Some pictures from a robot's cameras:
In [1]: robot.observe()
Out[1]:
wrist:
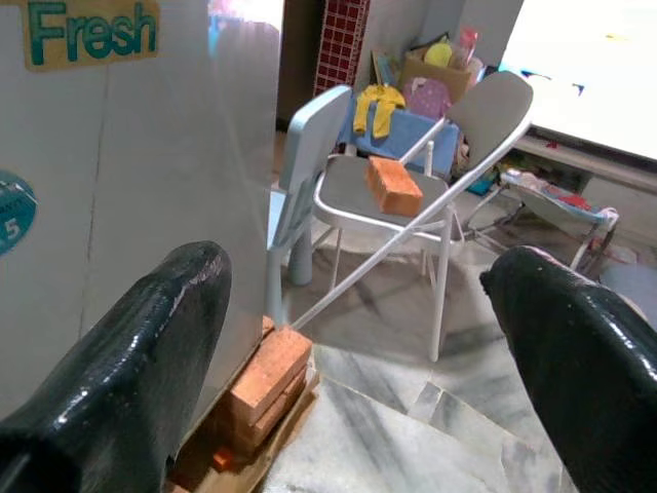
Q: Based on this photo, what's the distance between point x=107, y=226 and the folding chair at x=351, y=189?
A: 75.3 cm
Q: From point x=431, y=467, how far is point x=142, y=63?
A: 94.6 cm
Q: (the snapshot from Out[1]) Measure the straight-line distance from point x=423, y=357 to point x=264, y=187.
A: 76.3 cm
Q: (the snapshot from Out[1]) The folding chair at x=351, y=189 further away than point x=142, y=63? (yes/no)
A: yes
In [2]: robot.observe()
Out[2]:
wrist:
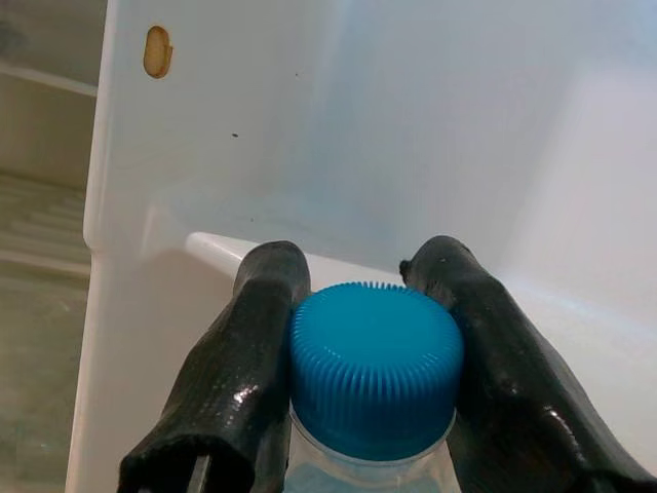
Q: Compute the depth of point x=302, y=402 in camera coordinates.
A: 6.4 cm
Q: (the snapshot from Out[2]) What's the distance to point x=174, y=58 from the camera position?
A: 15.6 cm
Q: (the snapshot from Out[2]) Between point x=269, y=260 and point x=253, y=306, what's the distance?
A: 1.8 cm
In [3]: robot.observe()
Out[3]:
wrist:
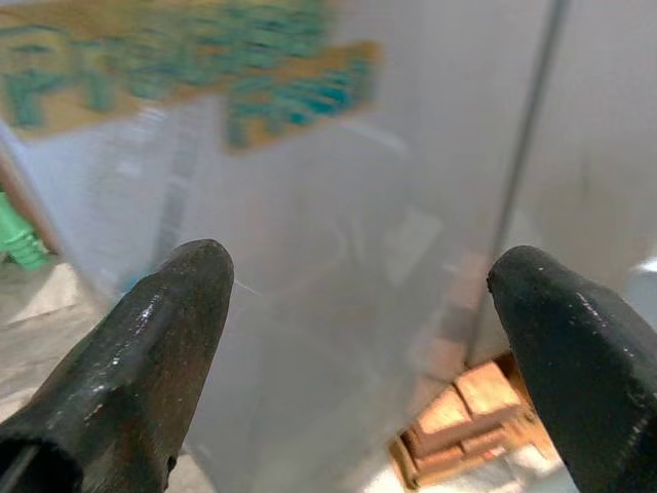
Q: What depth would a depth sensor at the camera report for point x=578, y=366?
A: 6.9 cm
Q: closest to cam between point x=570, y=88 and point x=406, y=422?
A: point x=570, y=88
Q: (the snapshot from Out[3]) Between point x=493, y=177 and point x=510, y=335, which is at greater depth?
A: point x=493, y=177
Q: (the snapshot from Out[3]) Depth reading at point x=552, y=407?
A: 7.6 cm
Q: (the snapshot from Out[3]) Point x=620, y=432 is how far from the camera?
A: 6.0 cm
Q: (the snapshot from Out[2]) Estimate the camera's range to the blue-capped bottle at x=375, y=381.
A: 5.9 cm
